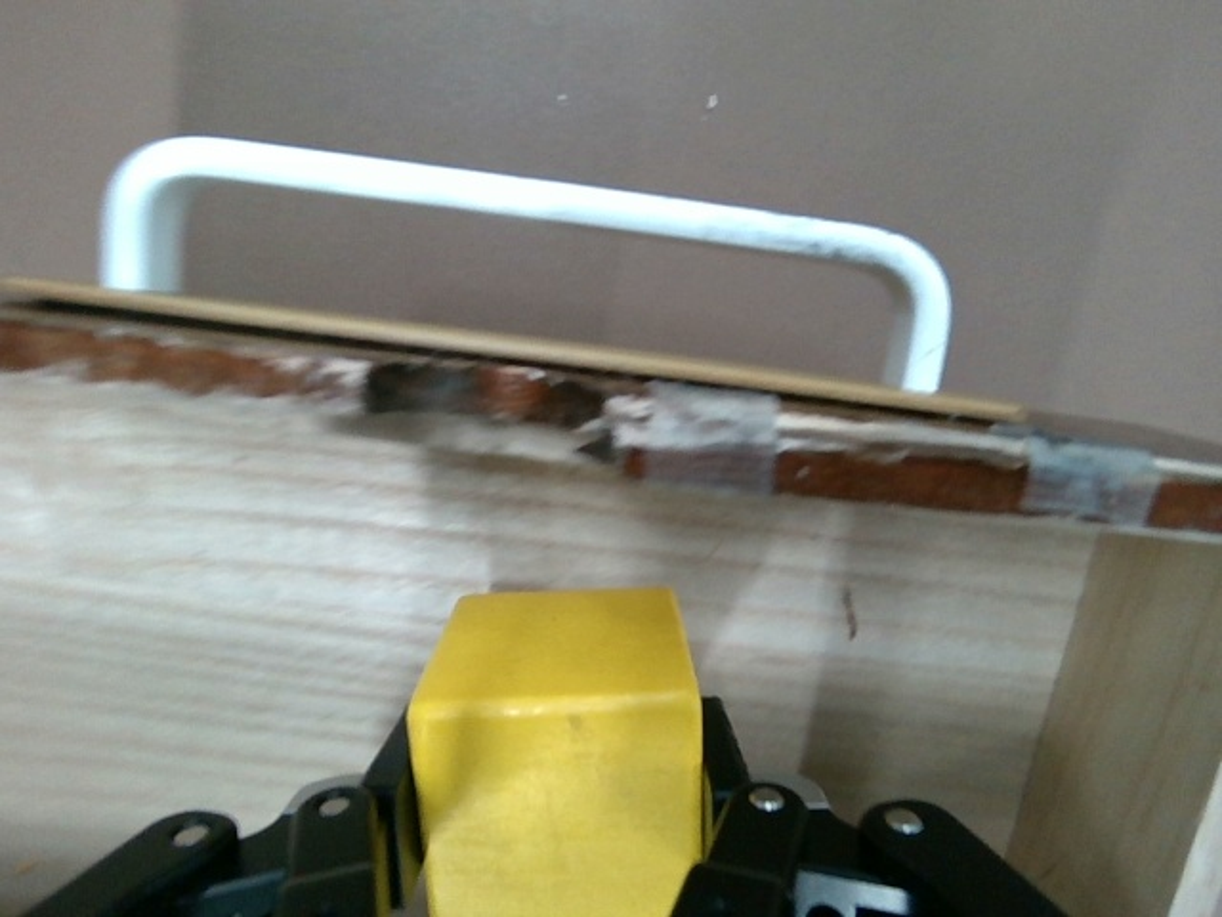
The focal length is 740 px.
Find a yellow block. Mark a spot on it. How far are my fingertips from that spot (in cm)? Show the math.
Where the fingertips would meet: at (567, 730), depth ~ 16.4 cm
Yellow block: at (554, 715), depth ~ 12.4 cm
Forward = object depth - fingertip depth = 12.4 - 16.4 = -4.0 cm
Right of the fingertips ~ 0.1 cm
Down from the fingertips ~ -1.7 cm
Straight-line distance = sqrt(forward**2 + right**2 + down**2) = sqrt((-4.0)**2 + 0.1**2 + (-1.7)**2) = 4.3 cm
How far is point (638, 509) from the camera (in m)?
0.184
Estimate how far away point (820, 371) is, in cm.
29.4
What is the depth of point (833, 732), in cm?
20.1
